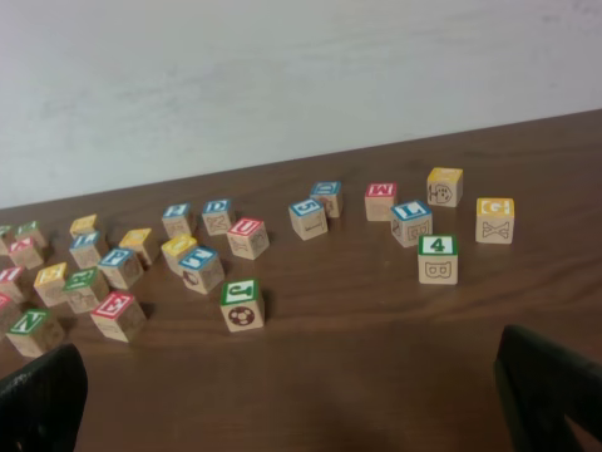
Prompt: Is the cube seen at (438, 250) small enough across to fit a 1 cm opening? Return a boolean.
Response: False

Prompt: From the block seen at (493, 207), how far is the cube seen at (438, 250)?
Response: About 8.0 cm

